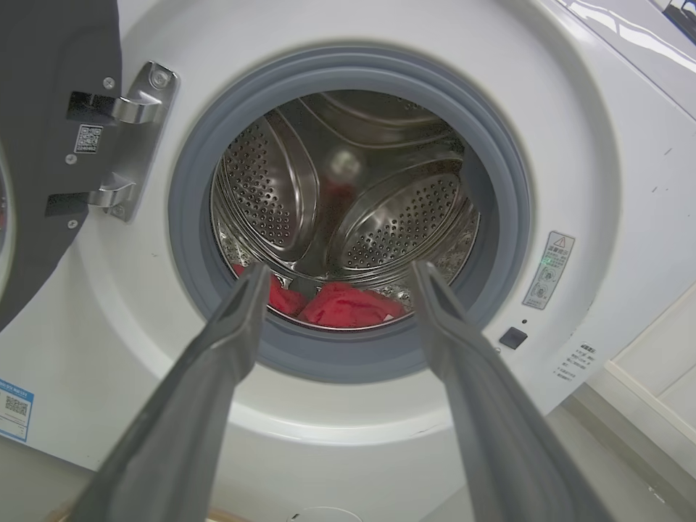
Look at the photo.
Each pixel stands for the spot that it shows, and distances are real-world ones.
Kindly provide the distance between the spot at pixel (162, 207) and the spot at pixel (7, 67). around 165 mm
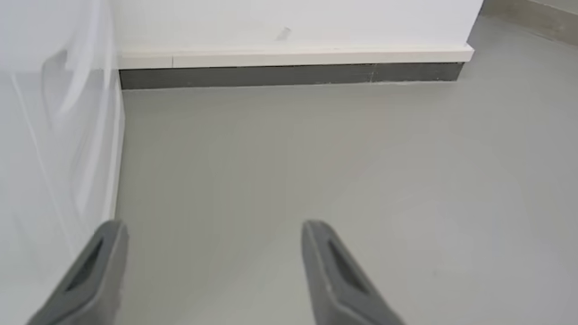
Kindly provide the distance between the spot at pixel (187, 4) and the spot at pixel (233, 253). around 446 mm
